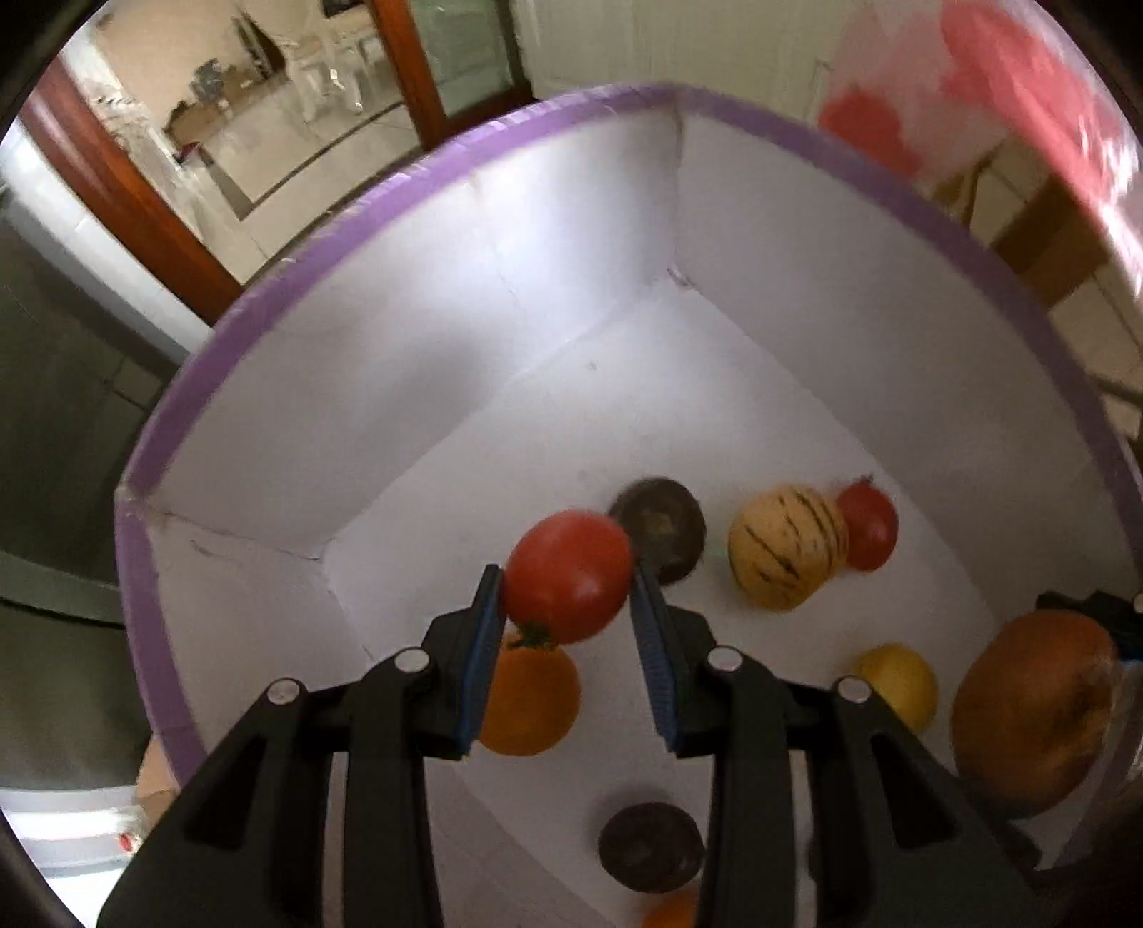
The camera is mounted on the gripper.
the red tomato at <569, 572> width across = 1.2 inches
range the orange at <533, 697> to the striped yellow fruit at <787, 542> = 3.8 inches
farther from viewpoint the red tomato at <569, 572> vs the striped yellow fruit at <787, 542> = the striped yellow fruit
